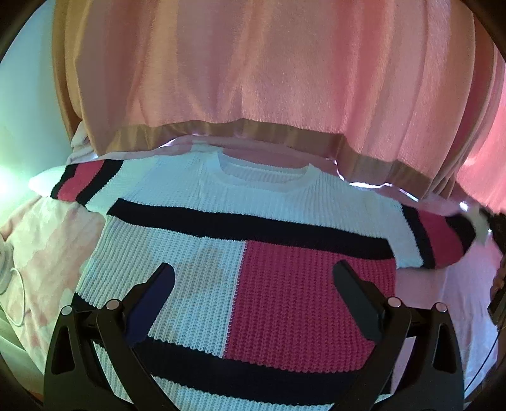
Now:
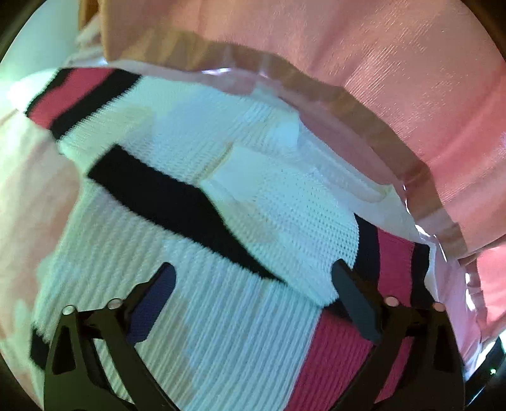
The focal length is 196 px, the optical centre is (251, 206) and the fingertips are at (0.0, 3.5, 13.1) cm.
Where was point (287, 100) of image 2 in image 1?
[216, 144]
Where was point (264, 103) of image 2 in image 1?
[197, 152]
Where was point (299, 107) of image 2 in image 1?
[225, 145]
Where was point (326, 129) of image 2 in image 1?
[246, 150]
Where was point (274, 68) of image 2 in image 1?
[198, 128]
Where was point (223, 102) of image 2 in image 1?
[172, 161]
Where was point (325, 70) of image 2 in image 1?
[223, 113]
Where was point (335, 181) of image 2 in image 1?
[252, 179]
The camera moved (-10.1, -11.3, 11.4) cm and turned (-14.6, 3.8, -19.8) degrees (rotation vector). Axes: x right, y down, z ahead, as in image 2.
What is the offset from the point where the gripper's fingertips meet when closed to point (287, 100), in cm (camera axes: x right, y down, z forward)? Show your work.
Match in image 1: (216, 144)
Lens distortion: too large to triangulate
Depth by eye: about 28.6 cm
Right of the camera: about 6.0 cm
Down from the camera: about -17.5 cm
Offset = (right, down, depth) - fingertips = (6.0, -17.5, 28.6) - (0.0, 3.5, 13.1) = (6.0, -21.0, 15.5) cm
Would closing now pinch that exact spot? no
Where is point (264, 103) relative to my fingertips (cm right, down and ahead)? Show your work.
Match in image 1: (197, 152)
Lens distortion: significant, but it mostly cancels in the depth
Without the rotation = (197, 152) rotated by (14.6, -3.8, 19.8) degrees = (209, 71)
Parallax in x = 209 - 264 = -55 px
Pixels from centre = 209 - 251 = -42 px
Depth = (focal length * move right - pixels from centre * move ahead) / parallax = (196 * (-10.1) - (-42) * 11.4) / (-55) = (-1979.6 - (-478.8)) / (-55) = -1500.8 / (-55) = 27.3 cm
Right of the camera: about 2.1 cm
Down from the camera: about -15.9 cm
Offset = (right, down, depth) - fingertips = (2.1, -15.9, 27.3) - (0.0, 3.5, 13.1) = (2.1, -19.4, 14.2) cm
Would closing now pinch that exact spot? no
